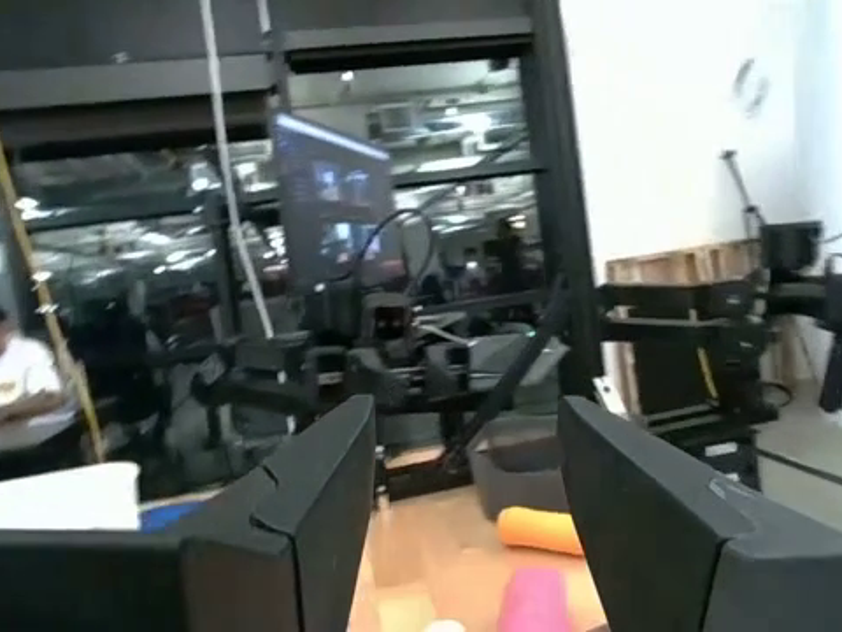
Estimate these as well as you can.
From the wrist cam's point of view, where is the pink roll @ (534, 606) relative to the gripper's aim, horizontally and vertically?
8.1 centimeters right; 28.4 centimeters down
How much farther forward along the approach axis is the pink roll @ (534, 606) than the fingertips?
22.2 centimeters
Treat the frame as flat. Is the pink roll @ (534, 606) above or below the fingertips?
below
